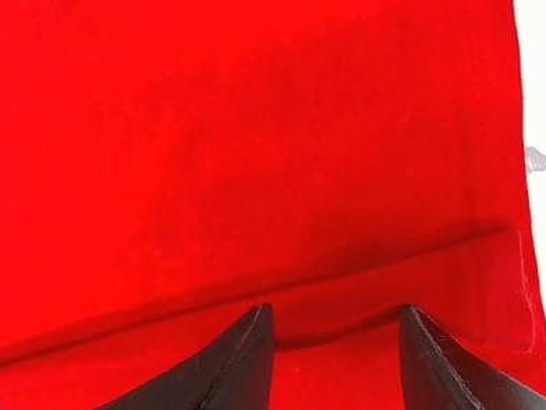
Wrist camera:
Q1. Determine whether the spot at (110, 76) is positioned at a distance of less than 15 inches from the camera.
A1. Yes.

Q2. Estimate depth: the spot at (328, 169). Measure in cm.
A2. I'd estimate 16.5 centimeters.

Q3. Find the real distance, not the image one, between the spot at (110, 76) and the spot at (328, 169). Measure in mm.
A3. Roughly 67 millimeters.

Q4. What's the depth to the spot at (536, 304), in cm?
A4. That's 17.0 centimeters.

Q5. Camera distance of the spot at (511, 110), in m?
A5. I'd say 0.156 meters.

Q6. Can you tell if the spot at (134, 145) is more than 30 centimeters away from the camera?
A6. No.

